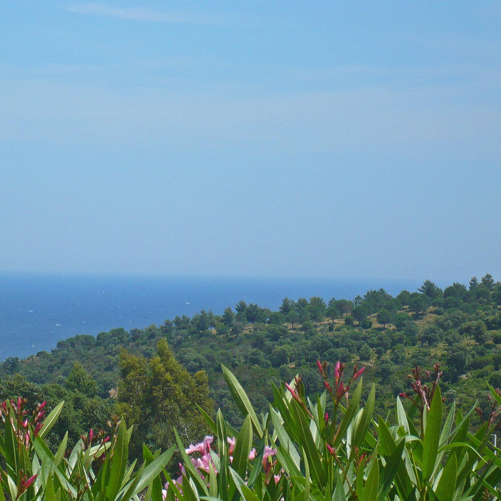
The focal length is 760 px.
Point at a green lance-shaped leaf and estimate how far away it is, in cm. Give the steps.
Pixel: (432, 435)
Opposite edges: (427, 478), (438, 386)
Span in pixels = sqrt((438 - 427)^2 + (478 - 386)^2) = 93 px
True span: about 12.2 cm
Depth = focal length * true span / span in pixels = 760 * 12.2 / 93 = 99.7 cm
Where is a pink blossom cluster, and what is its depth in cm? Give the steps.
Pixel: (208, 460)
Opposite edges: (165, 484), (275, 451)
Span in pixels = sqrt((275 - 165)^2 + (484 - 451)^2) = 115 px
True span: about 15.9 cm
Depth = focal length * true span / span in pixels = 760 * 15.9 / 115 = 105.1 cm
